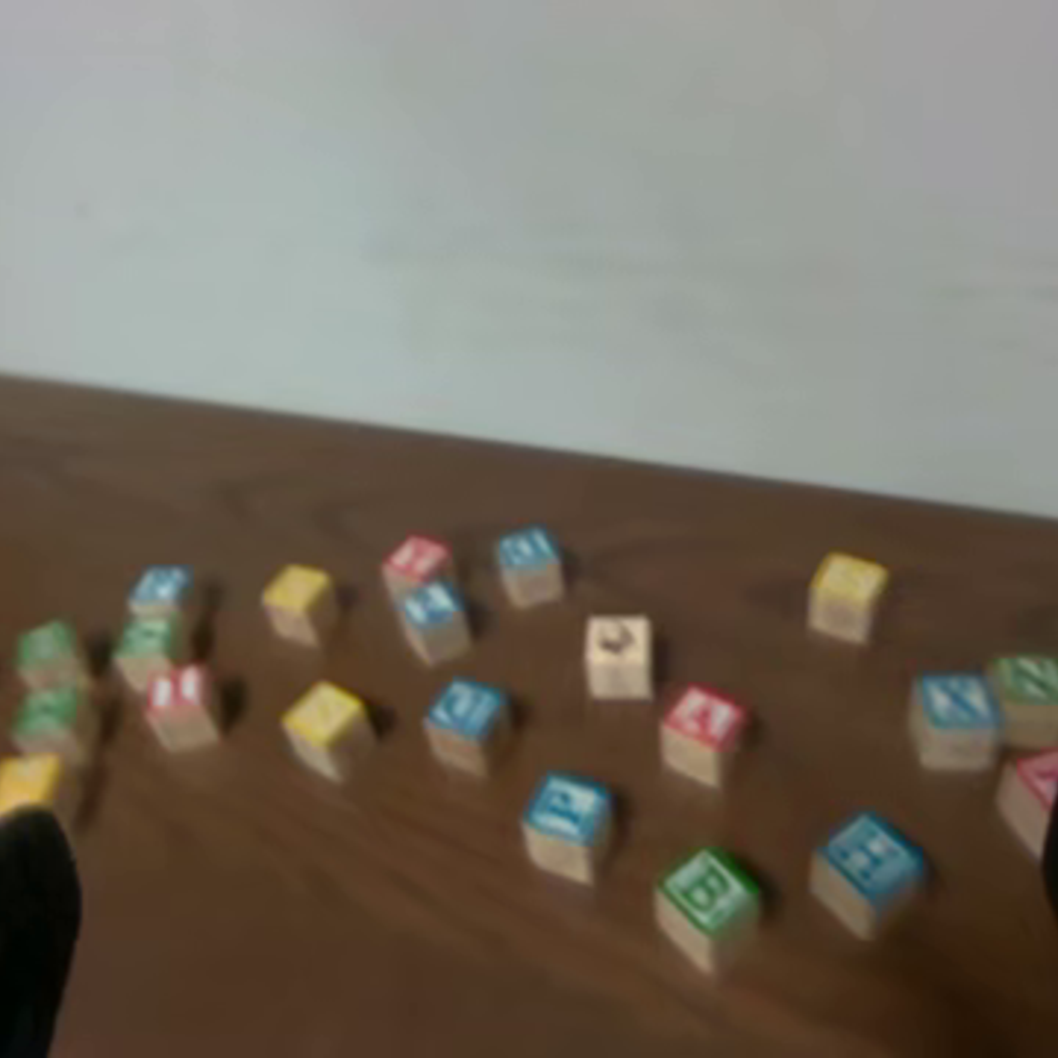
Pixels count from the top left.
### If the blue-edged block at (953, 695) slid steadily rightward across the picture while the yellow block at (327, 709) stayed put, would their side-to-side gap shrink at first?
no

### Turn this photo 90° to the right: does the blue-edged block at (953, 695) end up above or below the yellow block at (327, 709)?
below

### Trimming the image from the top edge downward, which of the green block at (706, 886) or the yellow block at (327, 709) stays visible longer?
the green block

